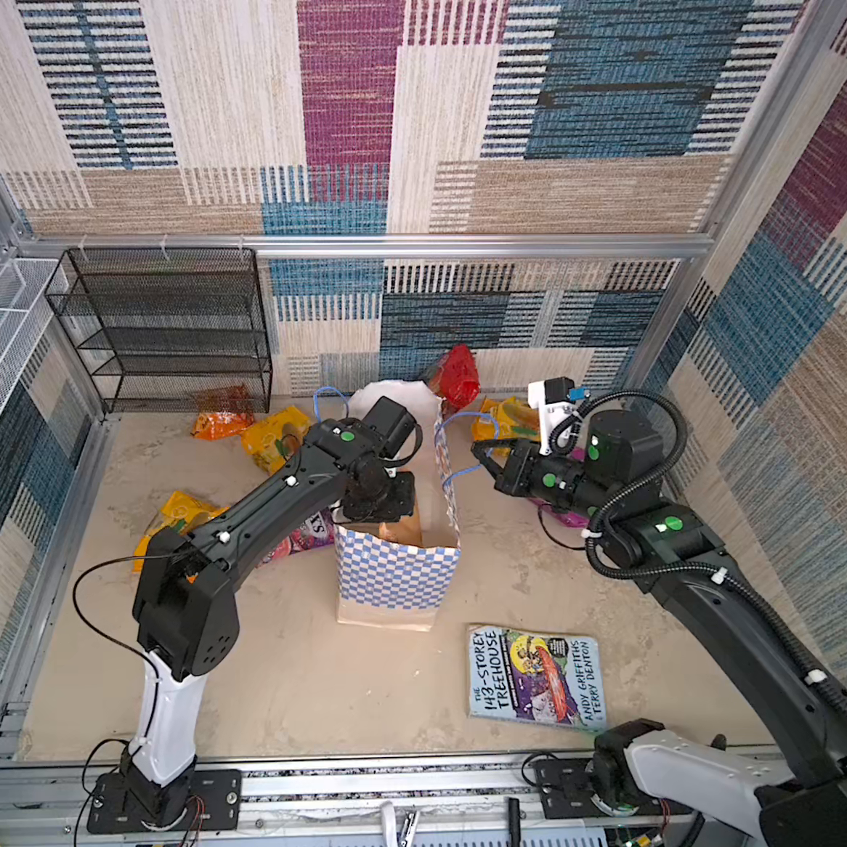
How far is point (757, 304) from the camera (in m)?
0.885
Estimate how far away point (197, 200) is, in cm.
91.9
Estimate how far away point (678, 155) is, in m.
0.885
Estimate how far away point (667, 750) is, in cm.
60.7
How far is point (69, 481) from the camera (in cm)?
115.0
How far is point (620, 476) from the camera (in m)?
0.552
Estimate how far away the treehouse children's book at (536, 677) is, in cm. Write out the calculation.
Opposite edges: (533, 724), (540, 630)
True size ~ 13.5 cm
Size in the image = sqrt((540 - 533)**2 + (724 - 630)**2) = 94 px
Focal length ~ 550 px
Distance from the camera = focal length * true size / size in the image = 550 * 13.5 / 94 = 79.0 cm
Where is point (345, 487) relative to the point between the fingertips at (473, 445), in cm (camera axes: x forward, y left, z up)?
-10.5, 17.2, -4.9
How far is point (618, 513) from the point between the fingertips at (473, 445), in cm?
22.0
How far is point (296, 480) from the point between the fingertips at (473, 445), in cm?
27.5
